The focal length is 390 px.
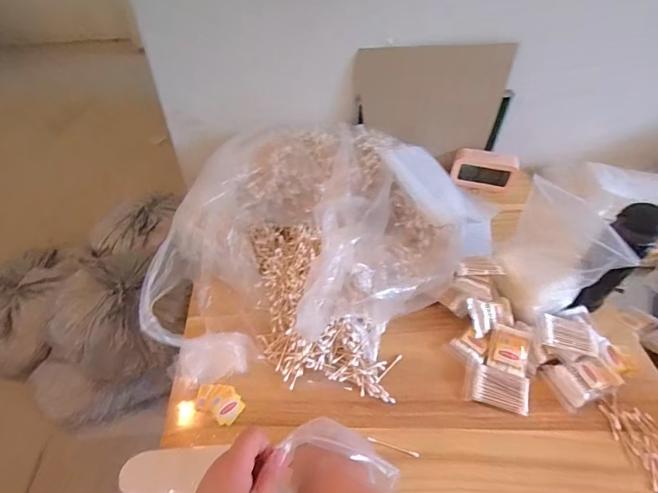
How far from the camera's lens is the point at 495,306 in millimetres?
675

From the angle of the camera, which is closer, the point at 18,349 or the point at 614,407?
the point at 614,407

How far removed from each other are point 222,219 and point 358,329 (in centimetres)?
30.4

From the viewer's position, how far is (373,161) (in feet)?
2.562

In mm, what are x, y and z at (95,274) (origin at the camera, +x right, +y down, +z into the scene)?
(-628, 75, 984)

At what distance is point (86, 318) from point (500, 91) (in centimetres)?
108.3

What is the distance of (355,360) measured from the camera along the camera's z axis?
625 mm

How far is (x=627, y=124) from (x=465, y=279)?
1.736 m

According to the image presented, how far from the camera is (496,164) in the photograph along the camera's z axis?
0.890 meters

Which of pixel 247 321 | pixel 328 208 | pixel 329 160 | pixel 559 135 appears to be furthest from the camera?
pixel 559 135

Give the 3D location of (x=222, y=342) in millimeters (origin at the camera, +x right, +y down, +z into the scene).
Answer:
(-177, 158, 625)

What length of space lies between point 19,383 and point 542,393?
55.84 inches

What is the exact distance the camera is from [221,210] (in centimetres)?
67.7

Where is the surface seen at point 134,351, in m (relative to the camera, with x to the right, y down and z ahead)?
(-0.485, 0.262, 0.920)

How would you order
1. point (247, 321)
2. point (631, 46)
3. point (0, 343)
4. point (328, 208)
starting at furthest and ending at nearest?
point (631, 46) > point (0, 343) > point (247, 321) > point (328, 208)

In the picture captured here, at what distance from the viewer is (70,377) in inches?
38.03

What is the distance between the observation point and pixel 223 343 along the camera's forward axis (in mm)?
625

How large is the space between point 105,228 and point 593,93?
217.7cm

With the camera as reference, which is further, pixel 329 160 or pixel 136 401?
pixel 136 401

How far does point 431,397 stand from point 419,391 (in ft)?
0.061

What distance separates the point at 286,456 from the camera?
363 mm

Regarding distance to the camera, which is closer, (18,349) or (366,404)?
(366,404)

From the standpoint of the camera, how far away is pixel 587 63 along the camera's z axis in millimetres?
1864
